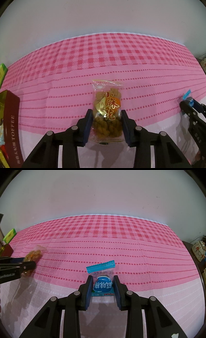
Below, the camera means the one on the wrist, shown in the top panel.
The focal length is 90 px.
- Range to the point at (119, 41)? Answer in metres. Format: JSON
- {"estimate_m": 0.239}
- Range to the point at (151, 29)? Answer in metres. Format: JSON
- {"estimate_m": 0.262}
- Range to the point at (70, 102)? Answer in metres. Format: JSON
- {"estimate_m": 0.144}
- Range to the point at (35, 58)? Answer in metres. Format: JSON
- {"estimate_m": 0.226}
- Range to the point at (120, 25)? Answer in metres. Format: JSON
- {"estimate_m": 0.255}
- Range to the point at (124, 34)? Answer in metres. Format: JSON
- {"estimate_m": 0.267}
